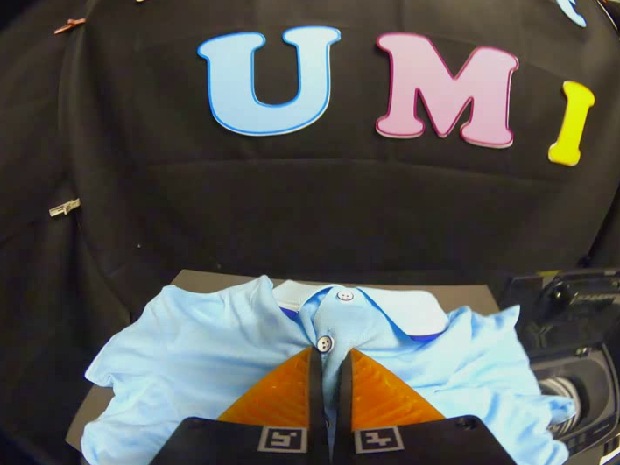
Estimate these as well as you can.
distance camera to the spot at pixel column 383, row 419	7.5 centimeters.
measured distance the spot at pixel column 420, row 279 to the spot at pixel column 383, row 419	79.2 centimeters.
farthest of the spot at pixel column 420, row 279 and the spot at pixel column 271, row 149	The spot at pixel column 420, row 279.
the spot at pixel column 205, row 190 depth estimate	72.0 centimeters.
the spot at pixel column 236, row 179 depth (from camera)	69.7 centimeters.
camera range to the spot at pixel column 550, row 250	70.9 centimeters.
